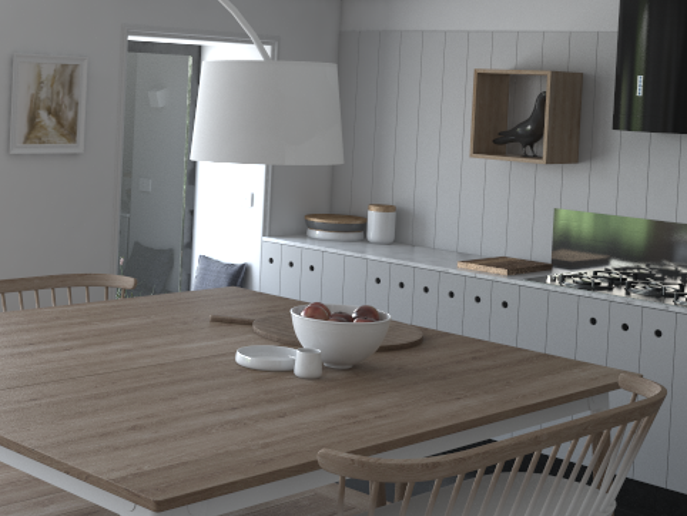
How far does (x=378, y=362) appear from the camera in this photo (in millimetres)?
4095

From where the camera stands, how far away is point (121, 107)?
6210 millimetres

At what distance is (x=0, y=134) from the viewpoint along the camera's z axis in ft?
18.7

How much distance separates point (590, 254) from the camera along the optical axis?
6.44m

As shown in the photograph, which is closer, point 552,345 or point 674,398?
point 674,398

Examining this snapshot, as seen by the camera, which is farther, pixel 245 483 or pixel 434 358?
pixel 434 358

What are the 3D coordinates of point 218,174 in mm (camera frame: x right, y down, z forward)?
(-727, -485, 7331)

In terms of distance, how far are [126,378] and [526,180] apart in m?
3.46

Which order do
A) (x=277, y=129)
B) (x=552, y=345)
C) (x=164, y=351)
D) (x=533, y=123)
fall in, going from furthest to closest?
(x=533, y=123) > (x=552, y=345) > (x=164, y=351) > (x=277, y=129)

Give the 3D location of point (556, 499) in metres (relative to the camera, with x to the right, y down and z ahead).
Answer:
(0.61, 0.69, 3.82)

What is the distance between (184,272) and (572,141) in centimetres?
245

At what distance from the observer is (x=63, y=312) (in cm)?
457

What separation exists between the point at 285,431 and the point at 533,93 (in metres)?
3.74

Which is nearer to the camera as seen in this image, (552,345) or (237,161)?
(237,161)

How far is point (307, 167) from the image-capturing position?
7.33 meters

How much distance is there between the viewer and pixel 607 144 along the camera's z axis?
20.8ft

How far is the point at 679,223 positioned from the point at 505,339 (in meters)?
0.98

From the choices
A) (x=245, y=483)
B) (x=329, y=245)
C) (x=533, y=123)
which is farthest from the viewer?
(x=329, y=245)

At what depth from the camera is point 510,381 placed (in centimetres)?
397

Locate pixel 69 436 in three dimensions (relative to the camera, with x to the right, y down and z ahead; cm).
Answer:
(-66, 43, 305)

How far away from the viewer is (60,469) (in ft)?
9.40

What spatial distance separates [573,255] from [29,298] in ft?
8.87

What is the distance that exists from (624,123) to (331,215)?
80.5 inches
